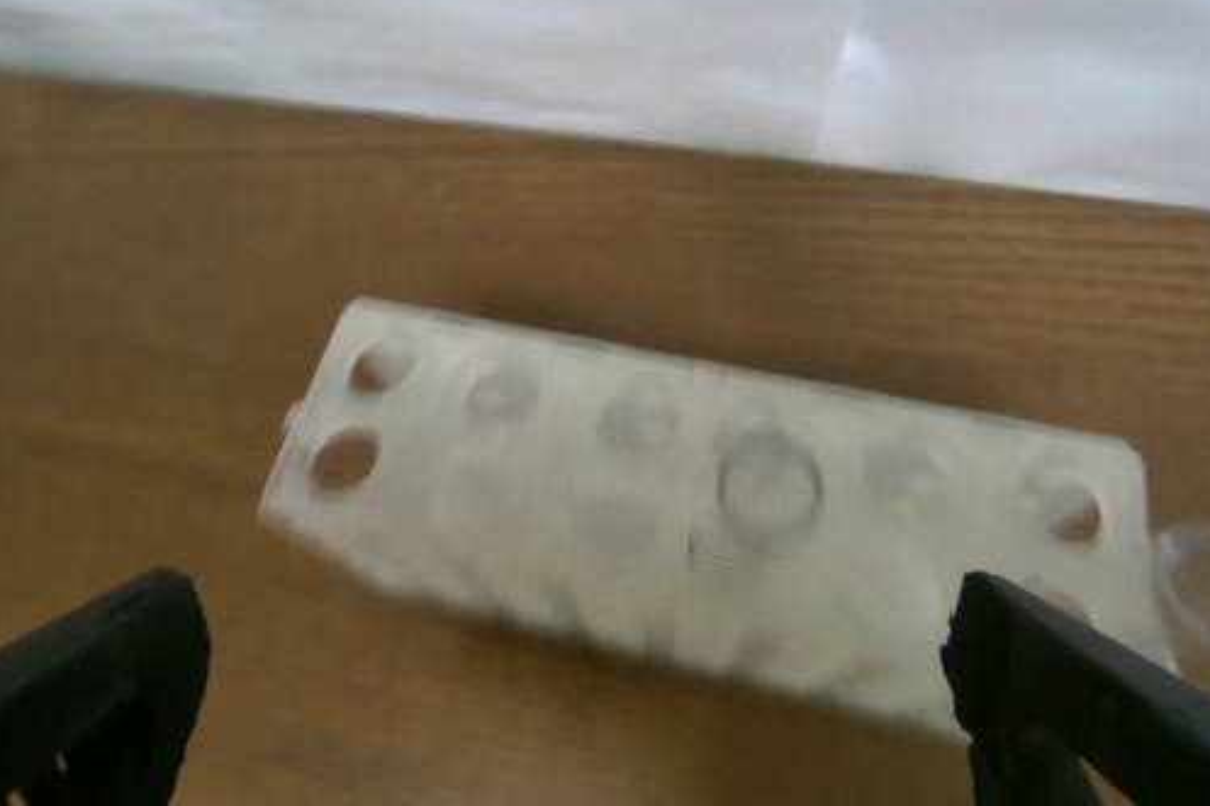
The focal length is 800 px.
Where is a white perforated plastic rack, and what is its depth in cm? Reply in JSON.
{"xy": [709, 515], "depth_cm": 16.8}
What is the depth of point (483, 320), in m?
0.300
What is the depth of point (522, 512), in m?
0.175
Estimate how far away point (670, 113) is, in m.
0.316
